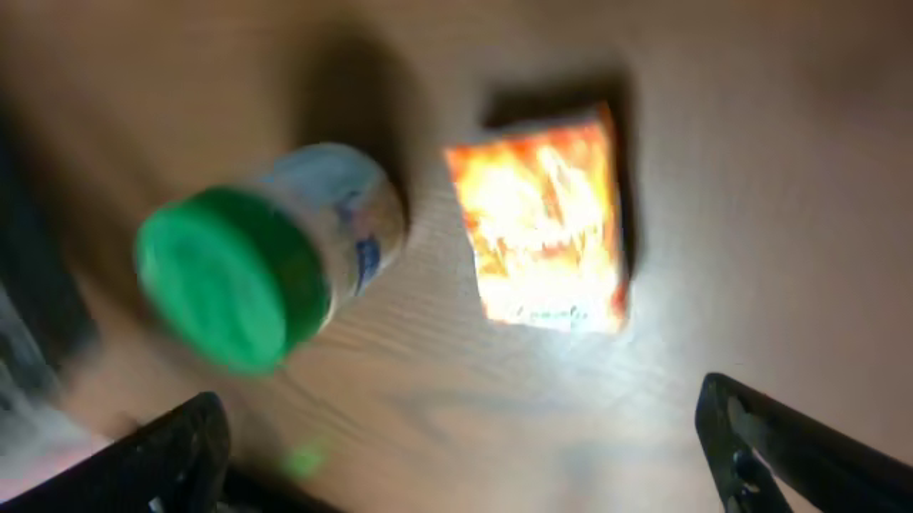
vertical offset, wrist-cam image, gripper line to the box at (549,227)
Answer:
The gripper-frame vertical offset from the gripper line to the box comes out to 1.6 cm up.
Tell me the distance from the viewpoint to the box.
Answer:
Looking through the camera, the box is about 15.2 cm away.
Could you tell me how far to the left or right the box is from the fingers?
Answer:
The side offset from the fingertips to the box works out to 3.2 cm to the right.
